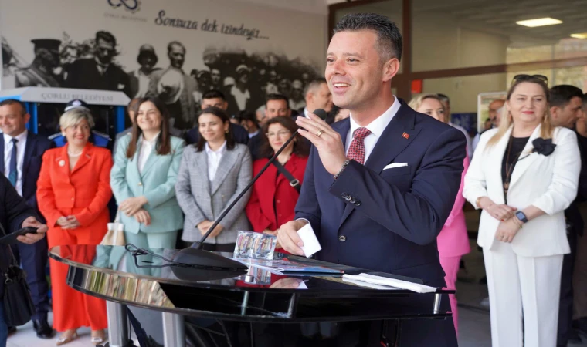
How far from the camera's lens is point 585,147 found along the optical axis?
4574mm

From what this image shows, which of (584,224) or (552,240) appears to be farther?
(584,224)

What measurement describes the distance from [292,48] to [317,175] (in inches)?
320

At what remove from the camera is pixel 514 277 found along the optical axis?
375 cm

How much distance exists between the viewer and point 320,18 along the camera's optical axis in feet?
34.1

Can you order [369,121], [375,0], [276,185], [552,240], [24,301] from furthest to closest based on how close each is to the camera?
1. [375,0]
2. [276,185]
3. [552,240]
4. [24,301]
5. [369,121]

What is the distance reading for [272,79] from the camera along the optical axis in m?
9.72

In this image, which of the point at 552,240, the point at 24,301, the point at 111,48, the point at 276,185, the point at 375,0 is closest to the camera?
the point at 24,301

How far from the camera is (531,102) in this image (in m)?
3.80

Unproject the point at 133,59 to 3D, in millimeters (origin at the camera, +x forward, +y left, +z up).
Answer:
(8188, 2093, 1488)

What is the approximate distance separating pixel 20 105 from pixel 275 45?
4.99 metres

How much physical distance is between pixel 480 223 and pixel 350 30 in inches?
94.1

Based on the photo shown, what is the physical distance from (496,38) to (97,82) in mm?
5217

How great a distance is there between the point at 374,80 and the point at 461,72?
7.26m

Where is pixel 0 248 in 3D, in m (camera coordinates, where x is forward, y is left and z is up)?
(3.00, 1.40, -0.36)

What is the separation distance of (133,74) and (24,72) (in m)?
1.43

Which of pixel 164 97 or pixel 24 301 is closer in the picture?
pixel 24 301

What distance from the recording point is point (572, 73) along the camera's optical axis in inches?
300

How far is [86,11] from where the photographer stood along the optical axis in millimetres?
7738

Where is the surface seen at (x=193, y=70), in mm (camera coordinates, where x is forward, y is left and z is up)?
(8836, 1410, 1453)

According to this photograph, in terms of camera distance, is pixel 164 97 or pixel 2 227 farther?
pixel 164 97

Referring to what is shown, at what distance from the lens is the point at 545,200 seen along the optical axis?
11.9 feet

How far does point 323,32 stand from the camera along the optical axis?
10.4 meters
